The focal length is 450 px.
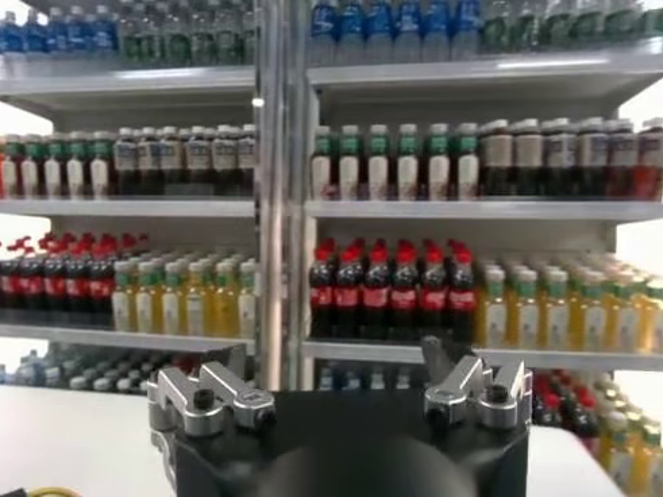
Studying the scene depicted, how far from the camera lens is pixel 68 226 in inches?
61.62

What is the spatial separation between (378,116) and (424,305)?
613mm

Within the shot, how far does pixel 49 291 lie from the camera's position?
1.231 m

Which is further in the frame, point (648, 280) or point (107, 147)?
point (107, 147)

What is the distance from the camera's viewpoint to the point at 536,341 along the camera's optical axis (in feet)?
3.505

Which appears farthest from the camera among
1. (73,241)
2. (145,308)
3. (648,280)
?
(73,241)

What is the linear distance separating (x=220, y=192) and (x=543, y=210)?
809 mm

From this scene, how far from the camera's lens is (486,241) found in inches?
54.89

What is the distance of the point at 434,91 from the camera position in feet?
4.018

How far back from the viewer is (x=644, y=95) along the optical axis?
131.9cm

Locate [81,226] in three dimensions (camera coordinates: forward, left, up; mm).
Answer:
(1556, 880, 78)

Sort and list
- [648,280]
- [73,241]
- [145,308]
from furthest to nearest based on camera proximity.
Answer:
[73,241], [145,308], [648,280]

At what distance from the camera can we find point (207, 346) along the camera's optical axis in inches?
45.48

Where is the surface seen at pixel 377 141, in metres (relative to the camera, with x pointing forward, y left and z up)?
(1.131, -0.114, 0.269)

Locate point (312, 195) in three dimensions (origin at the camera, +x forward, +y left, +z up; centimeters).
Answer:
(115.2, 5.0, 13.6)

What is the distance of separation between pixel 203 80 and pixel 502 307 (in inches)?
37.18

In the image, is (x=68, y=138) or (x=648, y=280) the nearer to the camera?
(x=648, y=280)

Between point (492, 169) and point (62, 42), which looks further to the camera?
point (62, 42)

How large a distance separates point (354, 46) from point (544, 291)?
0.777 meters

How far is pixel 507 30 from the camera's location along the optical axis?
3.612 feet

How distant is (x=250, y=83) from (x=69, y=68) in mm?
566

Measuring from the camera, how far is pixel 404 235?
1.422 meters

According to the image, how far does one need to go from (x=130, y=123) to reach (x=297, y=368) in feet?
3.326
